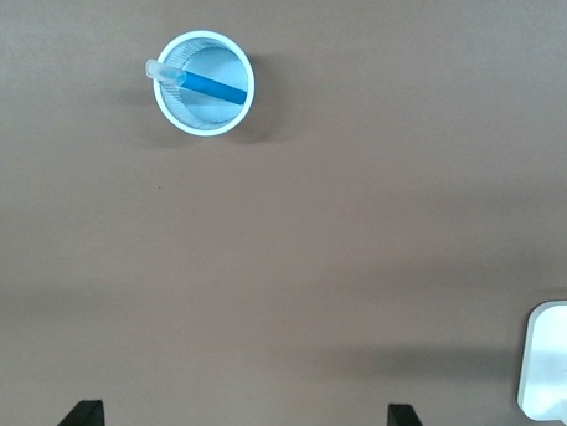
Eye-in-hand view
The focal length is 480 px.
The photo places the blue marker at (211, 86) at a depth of 46.9 centimeters.
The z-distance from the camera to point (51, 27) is 51.2 centimeters.
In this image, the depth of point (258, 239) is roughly 57.0 centimeters.
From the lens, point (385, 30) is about 51.8 centimeters away.
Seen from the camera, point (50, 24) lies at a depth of 51.1 centimeters.
